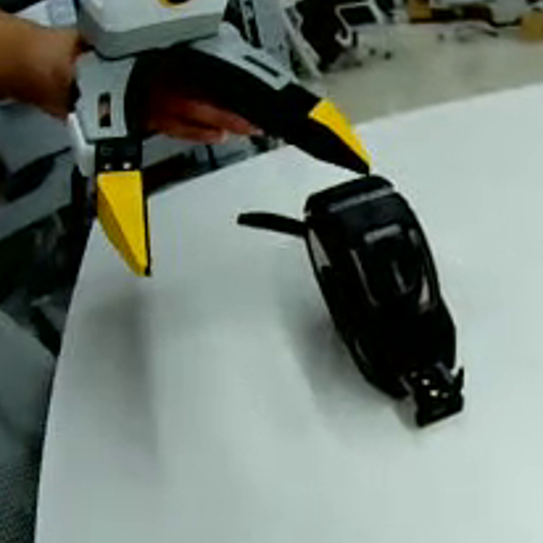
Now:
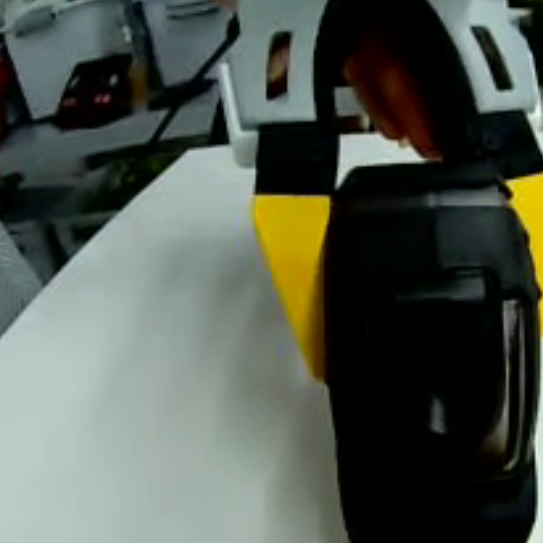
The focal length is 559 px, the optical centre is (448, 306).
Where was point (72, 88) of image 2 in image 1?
out of view
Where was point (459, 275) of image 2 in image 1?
[387, 224]
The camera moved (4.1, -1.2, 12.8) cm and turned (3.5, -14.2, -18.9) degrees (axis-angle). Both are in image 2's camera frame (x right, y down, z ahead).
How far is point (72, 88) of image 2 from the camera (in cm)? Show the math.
In image 1: out of view, so can't triangulate
Depth ≈ 97.5 cm
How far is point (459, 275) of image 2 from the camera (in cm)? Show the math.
In image 1: (387, 224)
Lens distortion: small
Corrected for the turn = (387, 224) rotated by (-3.5, 14.2, 18.9) degrees = (548, 265)
Disparity in x = 548 - 459 = 89 px
Pixels from centre = 548 - 448 = 100 px
Depth = (focal length × move right - pixels from centre × move ahead) / disparity = (559 × 4.1 - 100 × 12.8) / 89 = (2291.9 - 1280) / 89 = 1011.9 / 89 = 11.4 cm
